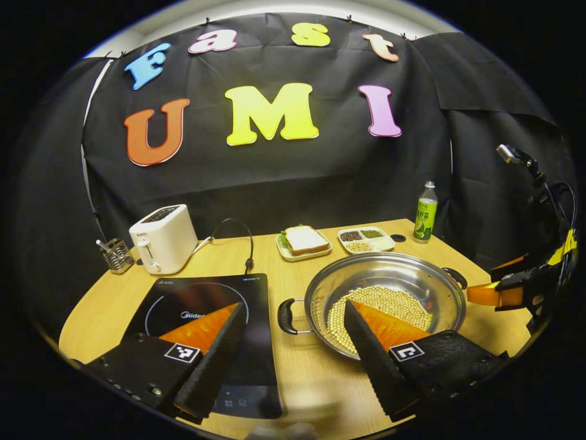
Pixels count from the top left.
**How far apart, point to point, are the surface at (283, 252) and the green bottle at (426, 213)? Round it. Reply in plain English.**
Around 0.40 metres.

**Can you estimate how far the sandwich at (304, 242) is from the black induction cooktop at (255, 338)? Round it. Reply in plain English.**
roughly 0.33 metres

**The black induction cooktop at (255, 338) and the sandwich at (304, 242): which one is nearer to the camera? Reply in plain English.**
The black induction cooktop, it seems.

